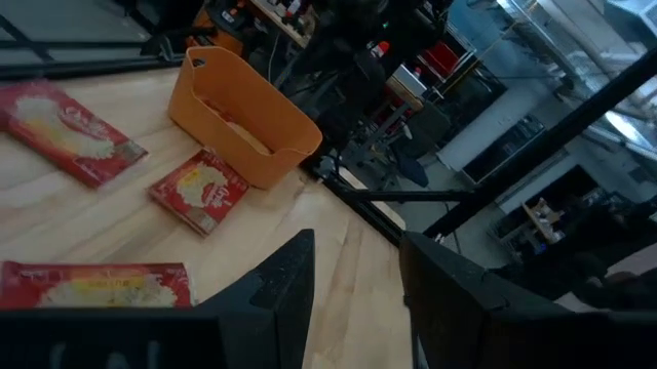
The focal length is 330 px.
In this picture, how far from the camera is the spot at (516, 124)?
513 centimeters
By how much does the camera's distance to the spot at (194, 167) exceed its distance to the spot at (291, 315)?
46 centimeters
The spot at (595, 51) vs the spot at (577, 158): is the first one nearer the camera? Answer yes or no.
yes
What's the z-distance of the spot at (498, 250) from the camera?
532 centimeters
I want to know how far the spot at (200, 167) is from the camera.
54 centimeters
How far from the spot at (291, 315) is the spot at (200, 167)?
52 centimeters
